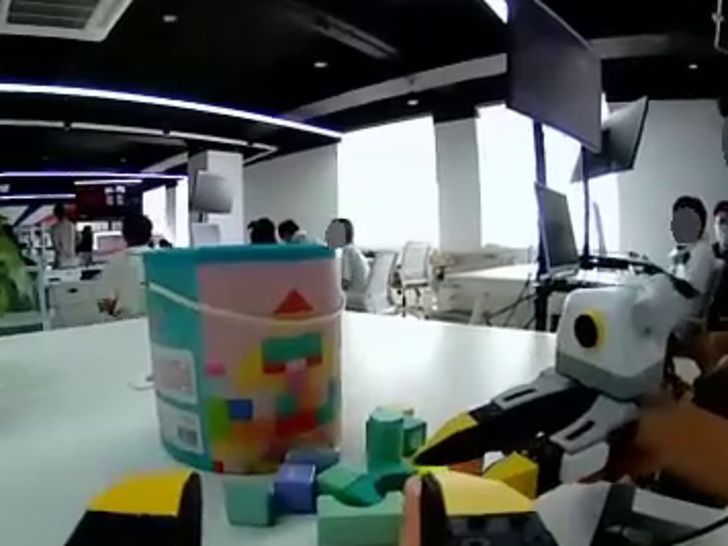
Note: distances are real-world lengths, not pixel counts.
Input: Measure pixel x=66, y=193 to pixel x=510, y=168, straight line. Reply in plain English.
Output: The estimated distance from pixel x=510, y=168 to pixel x=66, y=193 is 6171 mm.
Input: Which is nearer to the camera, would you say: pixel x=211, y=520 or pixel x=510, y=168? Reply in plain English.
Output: Looking at pixel x=211, y=520 and pixel x=510, y=168, what sits nearer the lens is pixel x=211, y=520.
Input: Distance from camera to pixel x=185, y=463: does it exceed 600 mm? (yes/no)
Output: No
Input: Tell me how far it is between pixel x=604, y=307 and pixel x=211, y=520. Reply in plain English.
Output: From pixel x=604, y=307 to pixel x=211, y=520 it is 312 mm.
